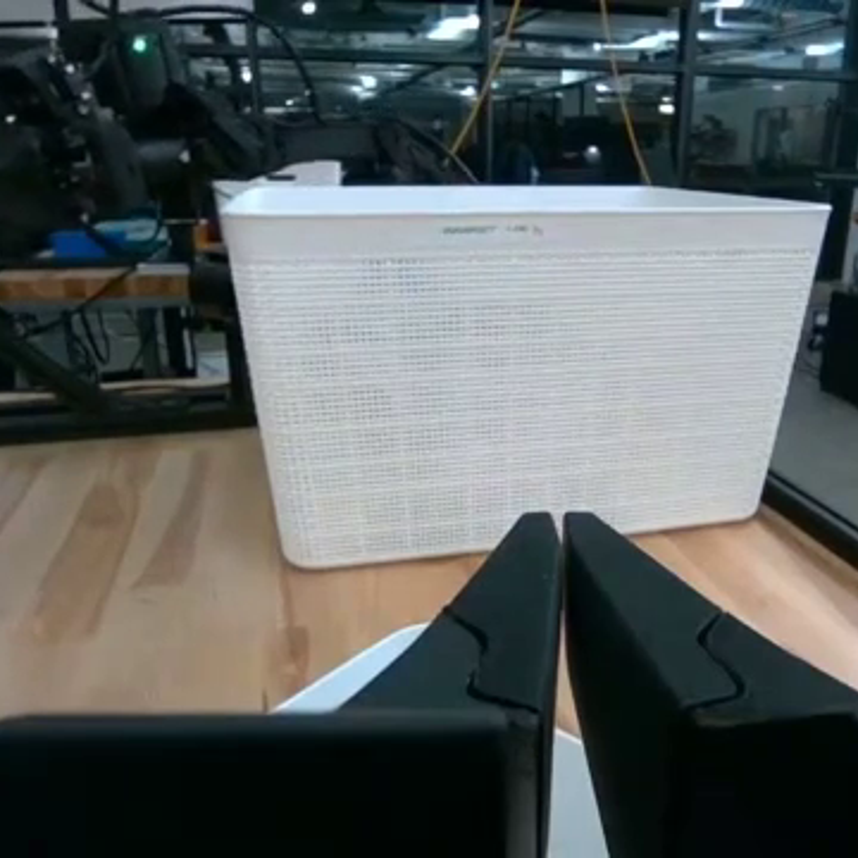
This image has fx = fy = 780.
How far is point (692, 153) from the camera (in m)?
4.79
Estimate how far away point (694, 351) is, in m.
0.48
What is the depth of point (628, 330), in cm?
46.6
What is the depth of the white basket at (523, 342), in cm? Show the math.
Real size ≈ 33.3 cm
Edge pixels: (253, 376), (787, 376)
Apparent size = 787 - 253 = 534 px
Distance = focal length * real size / apparent size = 780 * 33.3 / 534 = 48.6 cm
